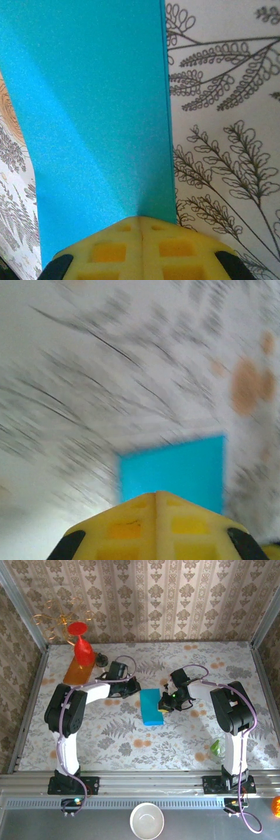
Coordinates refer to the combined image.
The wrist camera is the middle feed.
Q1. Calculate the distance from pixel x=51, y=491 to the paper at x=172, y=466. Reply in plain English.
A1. Pixel x=51, y=491 and the paper at x=172, y=466 sit about 2.8 inches from each other.

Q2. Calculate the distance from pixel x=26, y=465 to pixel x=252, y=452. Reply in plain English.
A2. Pixel x=26, y=465 and pixel x=252, y=452 sit about 7.3 inches from each other.

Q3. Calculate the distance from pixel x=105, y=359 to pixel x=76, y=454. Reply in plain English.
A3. Pixel x=105, y=359 and pixel x=76, y=454 sit about 1.8 inches from each other.

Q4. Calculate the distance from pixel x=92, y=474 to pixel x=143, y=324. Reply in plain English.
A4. Pixel x=92, y=474 and pixel x=143, y=324 sit about 3.1 inches from each other.

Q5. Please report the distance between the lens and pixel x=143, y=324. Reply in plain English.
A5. Seen from the camera, pixel x=143, y=324 lies at a depth of 4.6 inches.

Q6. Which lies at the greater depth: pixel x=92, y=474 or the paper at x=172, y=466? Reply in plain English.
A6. Between pixel x=92, y=474 and the paper at x=172, y=466, the one lying at greater depth is the paper at x=172, y=466.

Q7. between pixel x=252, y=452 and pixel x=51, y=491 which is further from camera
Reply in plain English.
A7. Comparing how far pixel x=252, y=452 and pixel x=51, y=491 are from the camera, the farther is pixel x=252, y=452.

